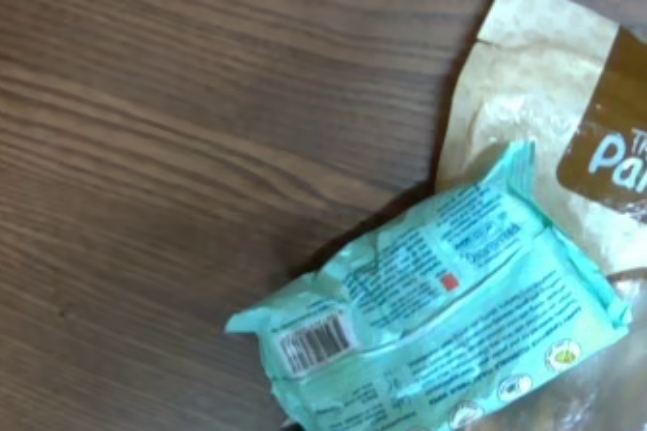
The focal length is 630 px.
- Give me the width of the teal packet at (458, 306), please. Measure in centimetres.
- Around 7.4 centimetres.
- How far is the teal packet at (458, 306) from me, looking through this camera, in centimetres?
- Around 21.4 centimetres.
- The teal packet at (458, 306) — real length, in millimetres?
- Around 115 millimetres.
